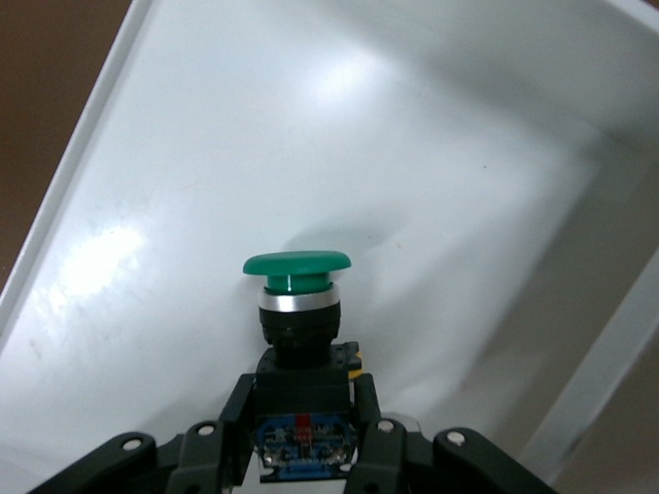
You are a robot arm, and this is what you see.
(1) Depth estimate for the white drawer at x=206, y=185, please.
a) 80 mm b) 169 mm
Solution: b) 169 mm
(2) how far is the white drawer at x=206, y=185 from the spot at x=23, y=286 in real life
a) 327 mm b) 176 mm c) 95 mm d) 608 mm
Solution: c) 95 mm
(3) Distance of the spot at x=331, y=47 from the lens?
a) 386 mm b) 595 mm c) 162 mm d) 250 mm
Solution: c) 162 mm
